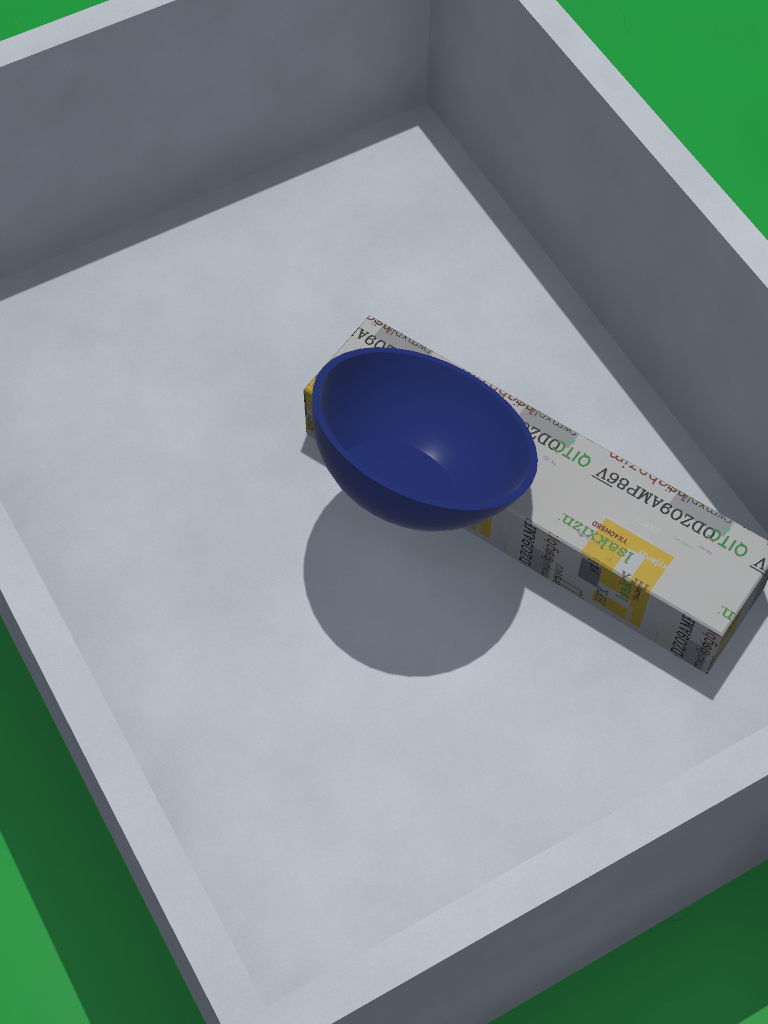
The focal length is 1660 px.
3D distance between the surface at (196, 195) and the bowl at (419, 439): 19.1cm
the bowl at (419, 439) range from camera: 65.4cm
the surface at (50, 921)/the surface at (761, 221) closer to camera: the surface at (50, 921)
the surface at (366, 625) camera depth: 65.5cm
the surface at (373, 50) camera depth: 75.1cm
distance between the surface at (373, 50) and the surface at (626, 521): 26.0cm
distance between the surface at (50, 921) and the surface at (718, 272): 34.2cm
